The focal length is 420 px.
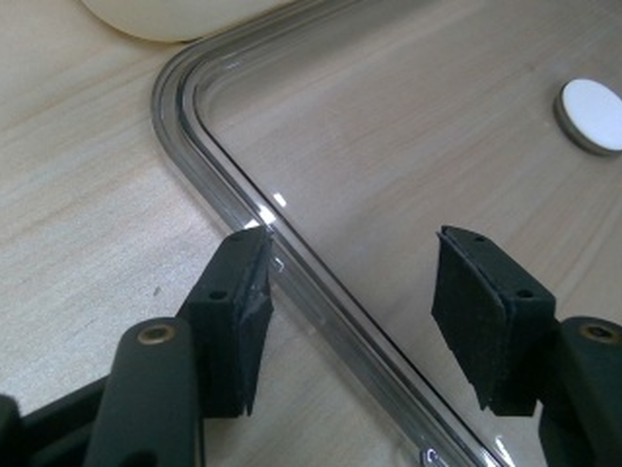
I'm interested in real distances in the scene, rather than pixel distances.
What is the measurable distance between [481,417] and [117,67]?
0.146 m

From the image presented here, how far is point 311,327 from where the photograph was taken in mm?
113

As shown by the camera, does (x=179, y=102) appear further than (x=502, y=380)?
Yes

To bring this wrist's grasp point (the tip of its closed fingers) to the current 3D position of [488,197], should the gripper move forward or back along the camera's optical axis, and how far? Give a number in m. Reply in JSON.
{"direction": "forward", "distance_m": 0.033}

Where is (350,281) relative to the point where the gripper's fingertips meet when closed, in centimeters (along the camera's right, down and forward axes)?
(0.1, 0.6, 0.7)

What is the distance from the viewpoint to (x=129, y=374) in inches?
2.38

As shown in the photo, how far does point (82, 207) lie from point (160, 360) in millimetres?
64

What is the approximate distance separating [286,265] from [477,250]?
0.180 ft

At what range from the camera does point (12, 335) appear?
0.308 ft

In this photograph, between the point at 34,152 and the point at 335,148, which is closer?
the point at 34,152

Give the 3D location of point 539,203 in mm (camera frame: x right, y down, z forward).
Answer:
(83, -11, 153)

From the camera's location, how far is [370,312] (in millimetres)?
119

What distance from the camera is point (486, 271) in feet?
0.229

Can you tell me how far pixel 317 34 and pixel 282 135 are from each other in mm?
49

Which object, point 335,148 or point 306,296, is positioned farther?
point 335,148

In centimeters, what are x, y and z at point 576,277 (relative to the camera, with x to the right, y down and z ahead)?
(9.2, 1.5, 14.4)

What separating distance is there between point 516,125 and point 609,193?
4.6cm

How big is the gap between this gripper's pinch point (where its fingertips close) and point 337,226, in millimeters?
16

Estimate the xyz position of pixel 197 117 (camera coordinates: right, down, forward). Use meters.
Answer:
(-0.034, -0.035, 0.127)

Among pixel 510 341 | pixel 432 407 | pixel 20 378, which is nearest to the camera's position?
pixel 510 341

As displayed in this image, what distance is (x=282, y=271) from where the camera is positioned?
11.6cm

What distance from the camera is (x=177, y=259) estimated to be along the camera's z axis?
0.361ft

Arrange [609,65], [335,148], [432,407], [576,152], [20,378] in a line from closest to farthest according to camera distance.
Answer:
[20,378]
[432,407]
[335,148]
[576,152]
[609,65]

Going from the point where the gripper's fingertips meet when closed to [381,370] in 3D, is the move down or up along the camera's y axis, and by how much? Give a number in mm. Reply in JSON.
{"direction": "down", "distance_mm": 29}

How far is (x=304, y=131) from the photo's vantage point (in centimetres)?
13.6

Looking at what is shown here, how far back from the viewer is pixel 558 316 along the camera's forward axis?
0.135 meters
